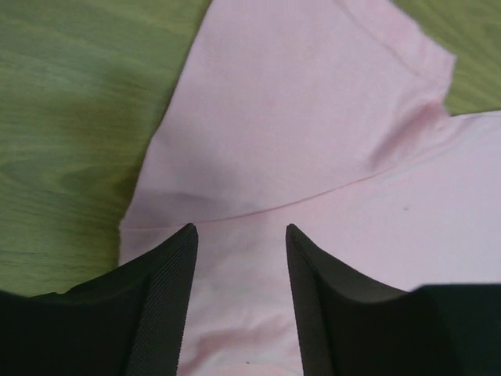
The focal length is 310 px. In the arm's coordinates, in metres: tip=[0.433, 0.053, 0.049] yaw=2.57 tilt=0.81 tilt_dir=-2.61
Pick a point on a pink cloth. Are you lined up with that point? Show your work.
Pink cloth: pixel (308, 121)
Going straight down, the gripper lands at: (221, 212)
Error right in the picture ≈ 0.056 m
Error up in the picture ≈ 0.052 m
Picture right, in the arm's axes = (cos(yaw), sin(yaw)) = (cos(2.57), sin(2.57)) = (-0.841, 0.541)
Picture up, in the arm's axes = (-sin(yaw), cos(yaw)) = (-0.541, -0.841)
Move = error right · picture right + error up · picture up = 0.056 · (-0.841, 0.541) + 0.052 · (-0.541, -0.841) = (-0.075, -0.013) m
Goal = tip + move = (0.433, 0.053) + (-0.075, -0.013) = (0.358, 0.040) m
Distance to move = √((-0.075)² + (-0.013)²) = 0.076 m
Lined up (within 0.02 m)? 0.076 ≥ 0.02, so no
